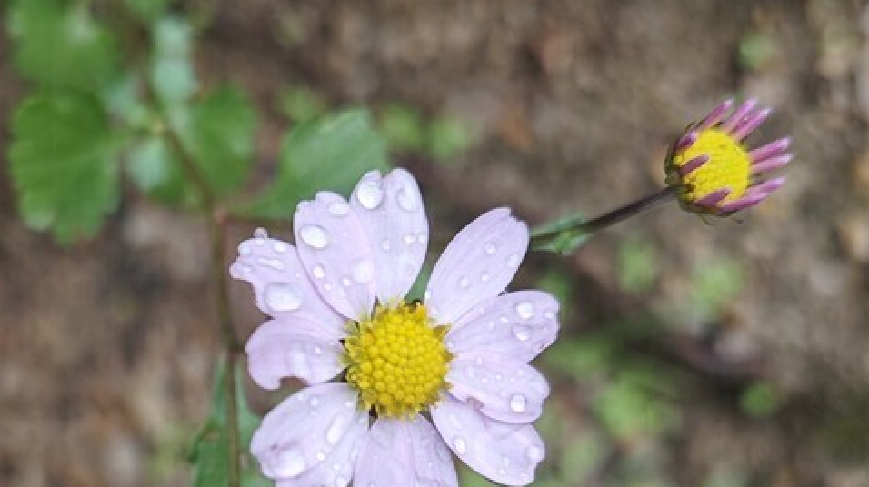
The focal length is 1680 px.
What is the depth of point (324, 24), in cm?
28.4
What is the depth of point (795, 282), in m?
0.281
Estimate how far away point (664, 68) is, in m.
0.273
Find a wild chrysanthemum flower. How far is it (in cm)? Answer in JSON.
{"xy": [393, 357], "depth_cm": 18.9}
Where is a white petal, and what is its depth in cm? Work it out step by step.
Pixel: (393, 229)
Endpoints: (386, 177), (402, 298)
Apparent size = sqrt((402 - 386)^2 + (298 - 177)^2) = 122 px
Real size ≈ 1.4 cm
Distance = focal length * real size / apparent size = 1680 * 1.4 / 122 = 19.3 cm
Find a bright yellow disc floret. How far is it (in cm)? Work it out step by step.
Pixel: (397, 360)
Endpoints: (395, 308), (399, 415)
Apparent size = sqrt((399 - 395)^2 + (415 - 308)^2) = 107 px
Real size ≈ 1.2 cm
Distance = focal length * real size / apparent size = 1680 * 1.2 / 107 = 18.8 cm
